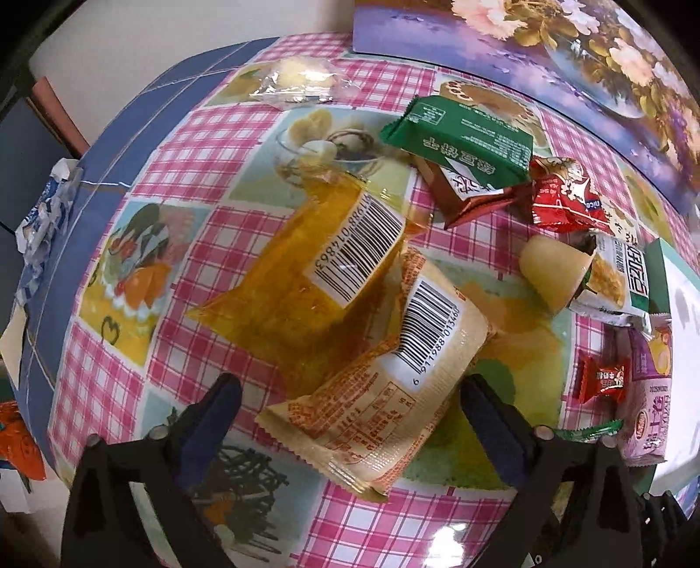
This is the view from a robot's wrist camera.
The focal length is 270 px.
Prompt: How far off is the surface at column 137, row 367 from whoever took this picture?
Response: approx. 5.1 inches

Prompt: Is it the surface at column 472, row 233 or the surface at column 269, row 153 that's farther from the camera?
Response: the surface at column 269, row 153

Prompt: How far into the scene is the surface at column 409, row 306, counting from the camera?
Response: approx. 3.6 inches

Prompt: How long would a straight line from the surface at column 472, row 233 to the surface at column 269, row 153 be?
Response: approx. 6.1 inches

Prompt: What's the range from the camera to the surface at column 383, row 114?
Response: approx. 7.2 inches

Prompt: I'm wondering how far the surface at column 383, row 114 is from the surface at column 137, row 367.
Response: approx. 10.3 inches

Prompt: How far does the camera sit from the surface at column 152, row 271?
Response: approx. 5.9 inches

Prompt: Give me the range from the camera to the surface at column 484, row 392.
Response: approx. 3.5 inches

